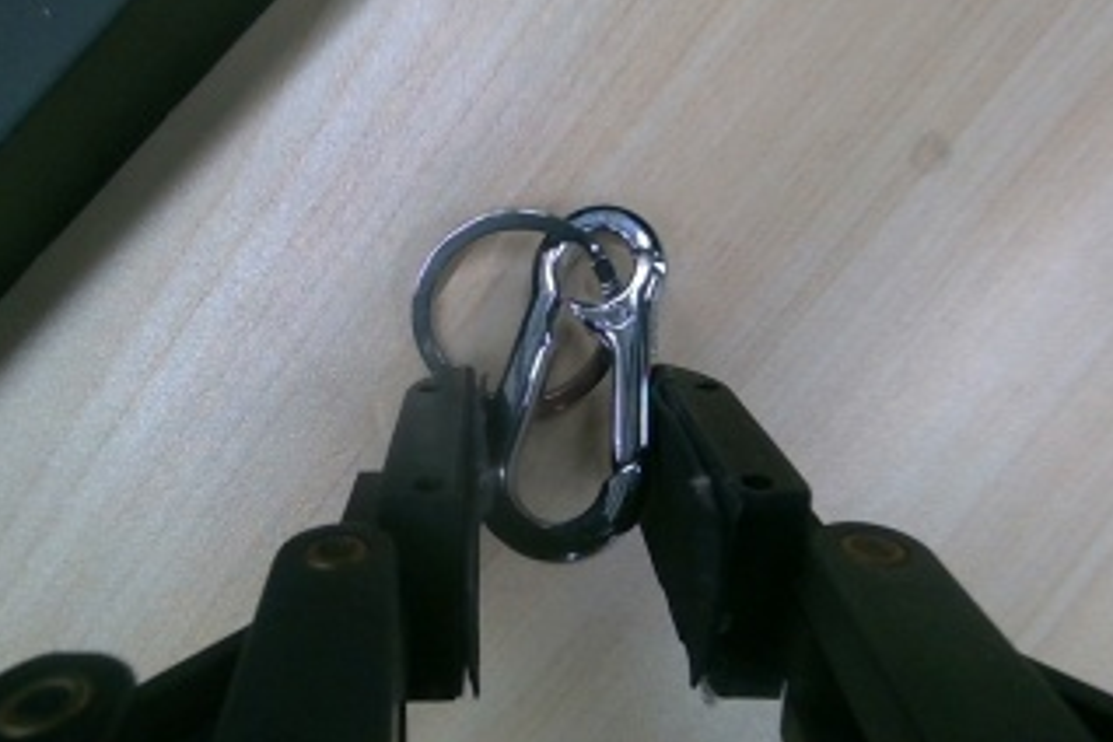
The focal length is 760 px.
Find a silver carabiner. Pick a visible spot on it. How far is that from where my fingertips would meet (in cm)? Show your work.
Where the fingertips would meet: pixel (555, 432), depth ≈ 11.4 cm
Silver carabiner: pixel (617, 320), depth ≈ 9.1 cm
Forward = object depth − fingertip depth = 9.1 − 11.4 = -2.3 cm
Right of the fingertips ≈ 0.6 cm
Down from the fingertips ≈ -1.5 cm
Distance = √(forward² + right² + down²) = √((-2.3)² + 0.6² + (-1.5)²) = 2.8 cm
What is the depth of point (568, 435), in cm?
9.6
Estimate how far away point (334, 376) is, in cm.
11.2
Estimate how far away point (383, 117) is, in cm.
10.9
